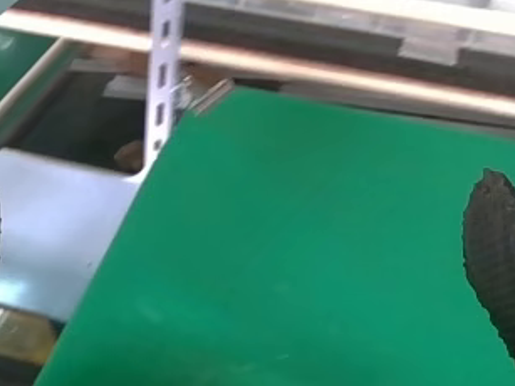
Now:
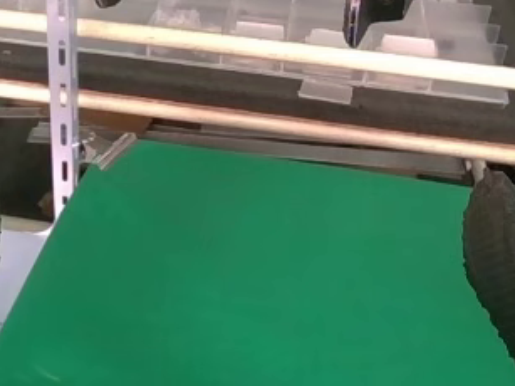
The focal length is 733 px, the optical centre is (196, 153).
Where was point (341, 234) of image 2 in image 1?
[450, 194]
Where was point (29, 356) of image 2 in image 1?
[128, 294]
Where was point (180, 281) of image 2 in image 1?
[281, 230]
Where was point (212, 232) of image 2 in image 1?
[313, 183]
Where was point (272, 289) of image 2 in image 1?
[379, 245]
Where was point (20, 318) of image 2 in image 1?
[118, 255]
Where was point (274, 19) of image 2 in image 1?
out of view
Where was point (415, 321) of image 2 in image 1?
out of view
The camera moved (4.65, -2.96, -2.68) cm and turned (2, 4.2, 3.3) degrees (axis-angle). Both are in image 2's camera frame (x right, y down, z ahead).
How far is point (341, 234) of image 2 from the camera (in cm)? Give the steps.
Match in image 1: (450, 194)
Lens distortion: small
With the camera's turn undone = (450, 194) rotated by (-2, -4.2, -3.3) degrees = (394, 206)
Disparity in x = 394 − 341 = 53 px
Pixels from centre = 394 − 196 = 198 px
Depth = (focal length × move right − pixels from centre × move ahead) ÷ disparity = (733 × 4.65 − 198 × (-2.68)) ÷ 53 = (3408.45 − (-530.64)) ÷ 53 = 3939.09 ÷ 53 = 74.3 cm
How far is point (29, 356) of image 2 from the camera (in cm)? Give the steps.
Match in image 1: (128, 294)
Lens distortion: small
With the camera's turn undone = (128, 294) rotated by (-2, -4.2, -3.3) degrees = (82, 327)
Disparity in x = 82 − 29 = 53 px
Pixels from centre = 82 − 196 = -114 px
Depth = (focal length × move right − pixels from centre × move ahead) ÷ disparity = (733 × 4.65 − (-114) × (-2.68)) ÷ 53 = (3408.45 − 305.52) ÷ 53 = 3102.93 ÷ 53 = 58.5 cm
